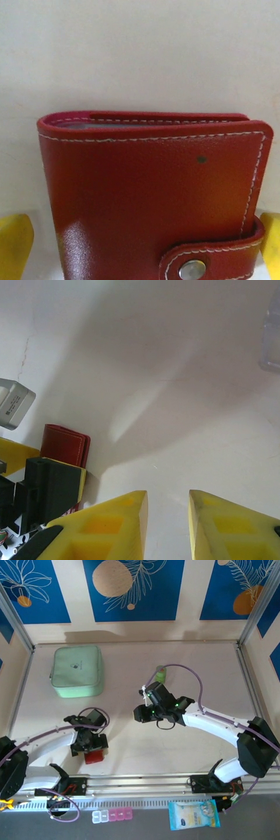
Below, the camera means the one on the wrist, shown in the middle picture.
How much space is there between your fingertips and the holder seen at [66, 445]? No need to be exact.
0.22 m
